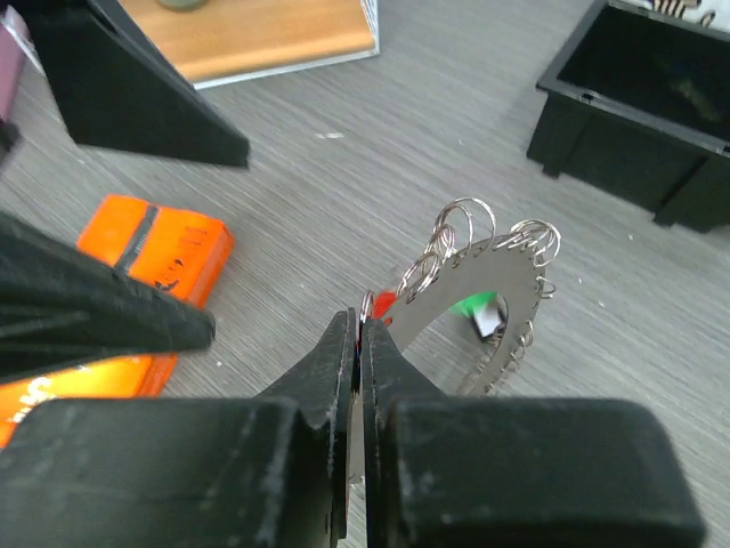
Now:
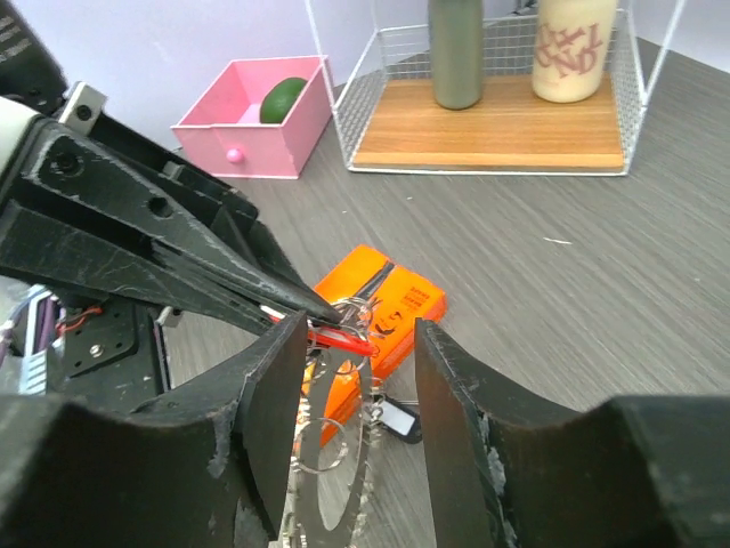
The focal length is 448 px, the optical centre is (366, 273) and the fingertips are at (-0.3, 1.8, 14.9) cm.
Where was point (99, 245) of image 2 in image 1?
out of view
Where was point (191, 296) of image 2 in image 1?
out of view
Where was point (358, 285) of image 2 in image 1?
[122, 244]
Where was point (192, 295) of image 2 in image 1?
out of view
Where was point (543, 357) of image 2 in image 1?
[344, 258]
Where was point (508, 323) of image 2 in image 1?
[301, 234]
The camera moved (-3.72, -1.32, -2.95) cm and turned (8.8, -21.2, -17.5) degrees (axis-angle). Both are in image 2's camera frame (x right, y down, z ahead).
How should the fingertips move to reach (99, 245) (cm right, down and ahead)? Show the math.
Match in image 1: out of view, so can't triangulate
Estimated depth ≈ 16.3 cm
Right of the camera = (x - centre x) * depth / focal length = (99 - 366) * 16.3 / 448 = -9.7 cm
Down from the camera = (y - centre y) * depth / focal length = (245 - 273) * 16.3 / 448 = -1.0 cm
Offset = (right, down, depth) - fingertips = (-9.7, -1.0, 16.3) - (-0.3, 1.8, 14.9) = (-9.4, -2.8, 1.4) cm
Would closing now pinch that exact spot? no
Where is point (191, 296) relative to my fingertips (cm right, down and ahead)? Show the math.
Match in image 1: out of view, so can't triangulate
Estimated depth ≈ 17.1 cm
Right of the camera = (x - centre x) * depth / focal length = (191 - 366) * 17.1 / 448 = -6.7 cm
Down from the camera = (y - centre y) * depth / focal length = (296 - 273) * 17.1 / 448 = 0.9 cm
Offset = (right, down, depth) - fingertips = (-6.7, 0.9, 17.1) - (-0.3, 1.8, 14.9) = (-6.4, -0.9, 2.2) cm
Would closing now pinch that exact spot? no
